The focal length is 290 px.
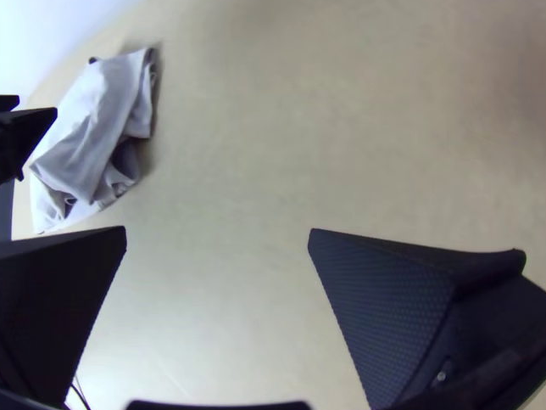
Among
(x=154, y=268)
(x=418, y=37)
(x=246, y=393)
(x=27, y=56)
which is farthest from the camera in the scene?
(x=27, y=56)

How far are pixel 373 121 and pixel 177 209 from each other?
0.619ft

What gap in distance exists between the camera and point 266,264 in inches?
8.76

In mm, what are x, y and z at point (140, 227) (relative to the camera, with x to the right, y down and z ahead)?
(-140, 28, 289)

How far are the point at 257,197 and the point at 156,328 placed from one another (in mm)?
179

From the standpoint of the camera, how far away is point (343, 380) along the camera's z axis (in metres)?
0.188

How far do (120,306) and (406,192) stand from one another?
317 mm

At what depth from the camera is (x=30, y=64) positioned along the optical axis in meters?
0.431

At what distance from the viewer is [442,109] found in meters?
0.170

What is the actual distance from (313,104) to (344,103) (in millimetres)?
25

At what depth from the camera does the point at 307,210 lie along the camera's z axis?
212 mm

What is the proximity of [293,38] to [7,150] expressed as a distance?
0.853ft

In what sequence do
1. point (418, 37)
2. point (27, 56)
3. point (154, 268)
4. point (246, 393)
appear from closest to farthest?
1. point (418, 37)
2. point (246, 393)
3. point (154, 268)
4. point (27, 56)

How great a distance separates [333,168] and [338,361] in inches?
5.59

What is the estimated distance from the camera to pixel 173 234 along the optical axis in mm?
267

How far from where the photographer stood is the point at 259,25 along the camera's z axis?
0.238 meters

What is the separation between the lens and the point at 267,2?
235 mm

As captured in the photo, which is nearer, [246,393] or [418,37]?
[418,37]

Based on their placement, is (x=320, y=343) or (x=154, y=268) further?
(x=154, y=268)

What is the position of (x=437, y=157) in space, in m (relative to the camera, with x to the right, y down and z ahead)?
(0.112, -0.027, 0.172)

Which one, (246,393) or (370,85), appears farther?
(246,393)

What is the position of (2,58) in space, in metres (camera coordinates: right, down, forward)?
(-0.597, -0.310, 0.374)

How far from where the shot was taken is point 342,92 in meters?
0.203
